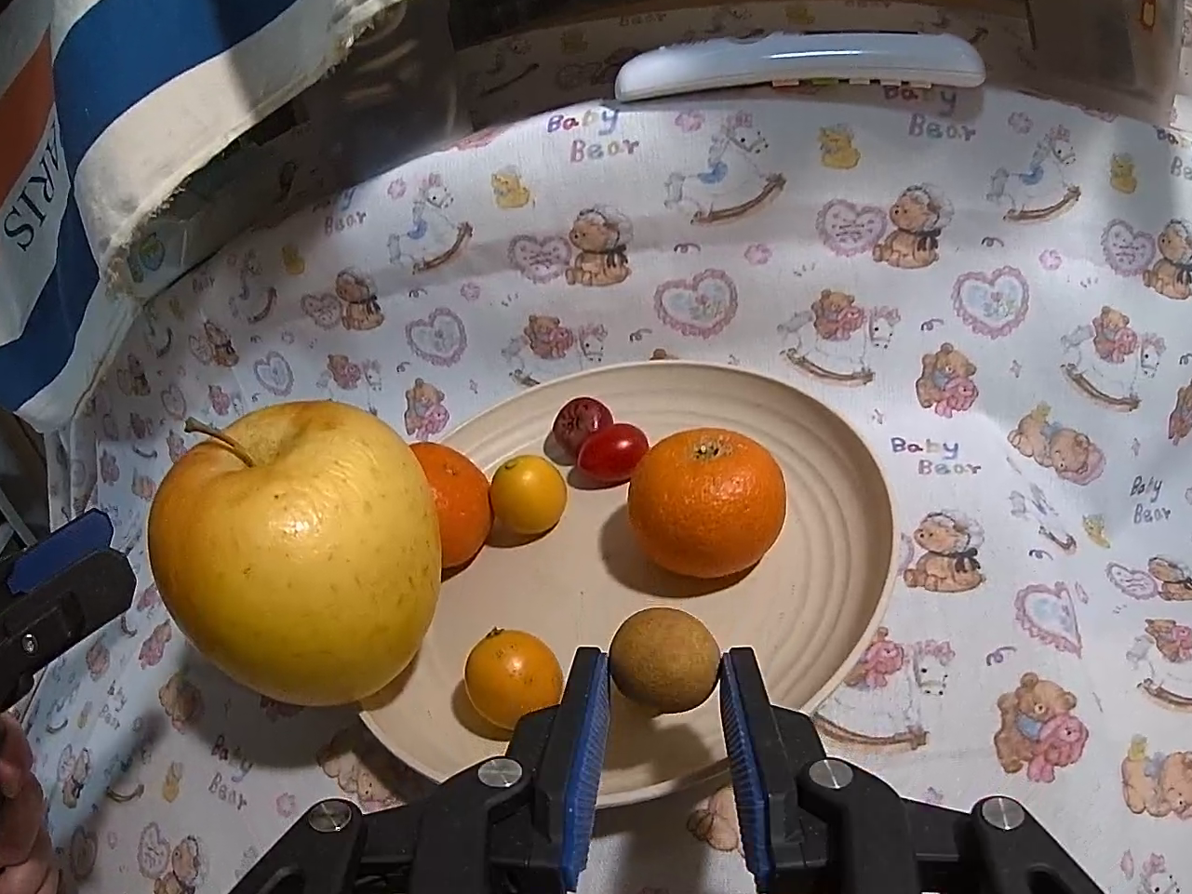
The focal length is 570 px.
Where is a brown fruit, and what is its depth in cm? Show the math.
Pixel: (662, 660)
Opposite edges: (654, 714), (672, 608)
Span in the image = sqrt((672 - 654)**2 + (714 - 608)**2) = 108 px
Physical span ~ 2.3 cm
Distance = focal length * physical span / span in the image = 570 * 2.3 / 108 = 12.1 cm
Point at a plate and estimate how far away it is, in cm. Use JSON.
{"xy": [850, 560], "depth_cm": 17.6}
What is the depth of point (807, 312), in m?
0.229
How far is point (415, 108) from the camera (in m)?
0.200
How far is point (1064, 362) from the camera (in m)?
0.199
